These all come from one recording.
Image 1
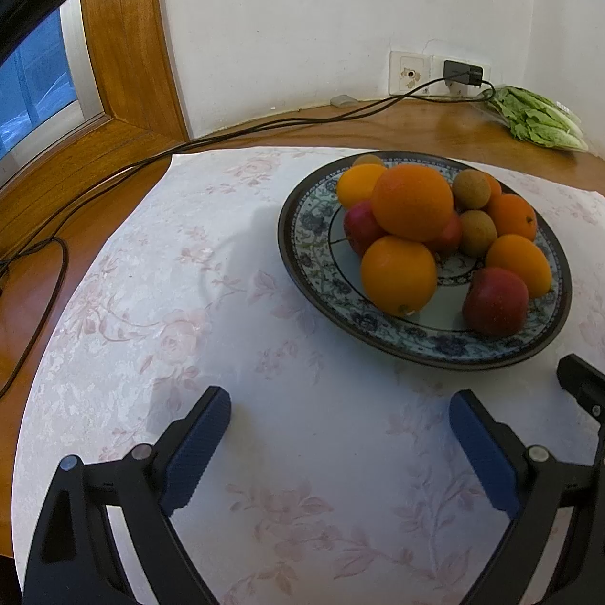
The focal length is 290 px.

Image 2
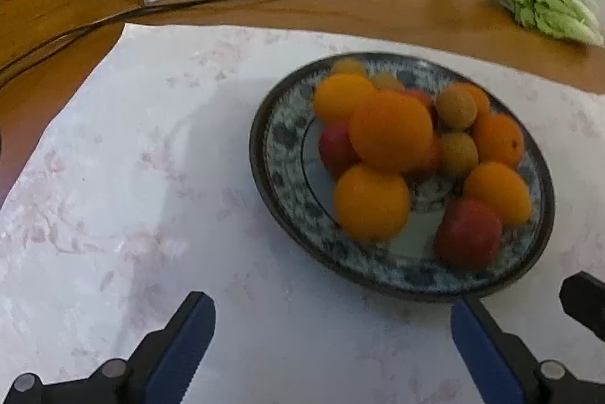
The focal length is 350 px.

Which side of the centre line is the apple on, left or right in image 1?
Right.
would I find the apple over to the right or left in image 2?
Right.
